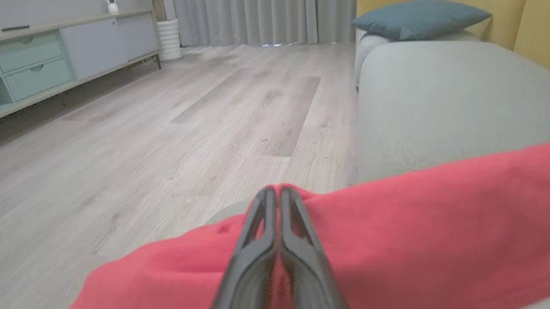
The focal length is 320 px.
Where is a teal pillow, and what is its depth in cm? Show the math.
Location: (419, 19)
Edge pixels: (352, 22), (490, 16)
Span in the image = √((490 − 352)² + (22 − 16)²) = 138 px
Real span ≈ 64.8 cm
Distance from the camera = focal length × real span / span in the image = 320 × 64.8 / 138 = 150.3 cm
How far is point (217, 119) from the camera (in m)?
1.710
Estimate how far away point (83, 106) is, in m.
2.076
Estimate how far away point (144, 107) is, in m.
1.968
